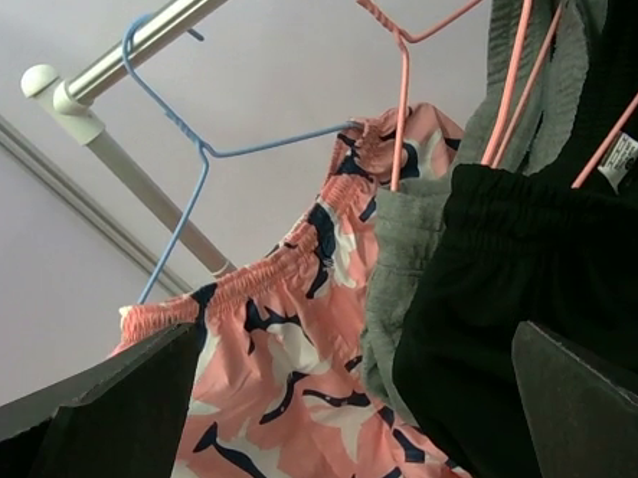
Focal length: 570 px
What's the depth to the point at <114, 124>?
Options: 11.8 in | 20.6 in | 36.0 in
Answer:
36.0 in
Which has the larger distance to the camera, the point at <258, 382> or the point at <509, 297>?
Options: the point at <509, 297> | the point at <258, 382>
Answer:
the point at <258, 382>
Depth estimate for the point at <321, 398>, please.
Options: 41.5 in | 21.2 in | 81.2 in | 159.0 in
Answer:
21.2 in
From the camera, how far is the point at <560, 474>?
Options: 2.0 in | 0.4 in | 1.0 in | 4.4 in
Answer:
4.4 in
Does the camera see the point at <634, 445> at a greater distance than the point at <355, 294>?
Options: Yes | No
Answer:
No
Distance, the point at <355, 294> to the point at <321, 398>?
Options: 1.9 in | 3.0 in | 7.2 in | 4.6 in
Answer:
4.6 in
What is the distance between the point at <258, 382> and the point at <560, 474>, measured point to point?
Options: 30.2 in | 14.9 in
Answer:
14.9 in
Estimate how far the point at <634, 445> lies from the point at <509, 297> in the physical scene.
Options: 8.2 in | 14.2 in | 24.6 in
Answer:
8.2 in
